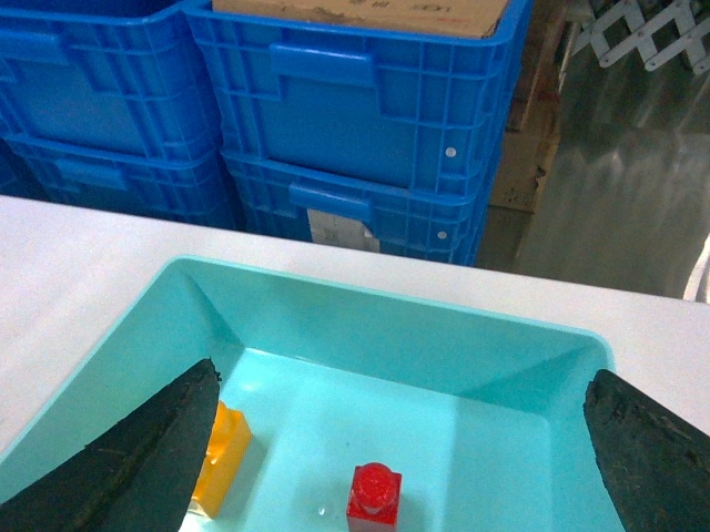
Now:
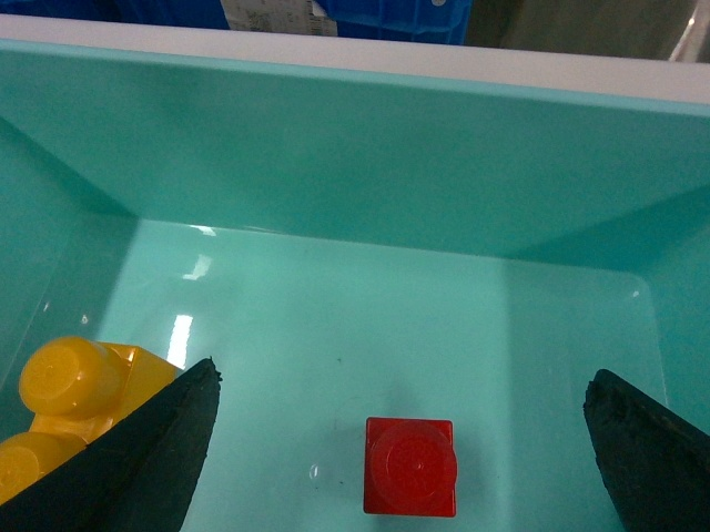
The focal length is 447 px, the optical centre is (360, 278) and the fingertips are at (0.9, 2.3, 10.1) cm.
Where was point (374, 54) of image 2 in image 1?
[393, 271]
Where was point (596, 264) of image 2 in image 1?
[514, 406]
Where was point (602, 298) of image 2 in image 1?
[517, 427]
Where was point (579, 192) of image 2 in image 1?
[493, 357]
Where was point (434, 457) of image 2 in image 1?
[385, 479]
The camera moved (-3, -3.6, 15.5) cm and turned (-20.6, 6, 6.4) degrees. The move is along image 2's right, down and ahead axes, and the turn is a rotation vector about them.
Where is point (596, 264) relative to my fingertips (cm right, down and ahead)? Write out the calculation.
Match in image 1: (514, 406)
Lens distortion: small
Without the rotation = (514, 406) rotated by (20.6, -6, -6.4) degrees = (463, 226)
Disparity in x = 463 − 596 = -133 px
Pixels from centre = 463 − 360 = 103 px
Depth = (focal length × move right − pixels from centre × move ahead) / disparity = (447 × (-3) − 103 × 15.5) / (-133) = (-1341 − 1596.5) / (-133) = -2937.5 / (-133) = 22.1 cm
Right of the camera = (x − centre x) × depth / focal length = (596 − 360) × 22.1 / 447 = 11.7 cm
Down from the camera = (y − centre y) × depth / focal length = (264 − 278) × 22.1 / 447 = -0.7 cm
From the fingertips = (right, down, depth) − fingertips = (11.7, -0.7, 22.1) − (0.9, 2.3, 10.1) = (10.8, -3.0, 12.0) cm
Would closing now pinch that exact spot? no
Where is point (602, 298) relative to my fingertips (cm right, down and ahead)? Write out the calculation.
Match in image 1: (517, 427)
Lens distortion: small
Without the rotation = (517, 427) rotated by (20.6, -6, -6.4) degrees = (466, 245)
Disparity in x = 466 − 602 = -136 px
Pixels from centre = 466 − 360 = 106 px
Depth = (focal length × move right − pixels from centre × move ahead) / disparity = (447 × (-3) − 106 × 15.5) / (-136) = (-1341 − 1643) / (-136) = -2984 / (-136) = 21.9 cm
Right of the camera = (x − centre x) × depth / focal length = (602 − 360) × 21.9 / 447 = 11.9 cm
Down from the camera = (y − centre y) × depth / focal length = (298 − 278) × 21.9 / 447 = 1.0 cm
From the fingertips = (right, down, depth) − fingertips = (11.9, 1.0, 21.9) − (0.9, 2.3, 10.1) = (11.0, -1.3, 11.8) cm
Would closing now pinch that exact spot? no
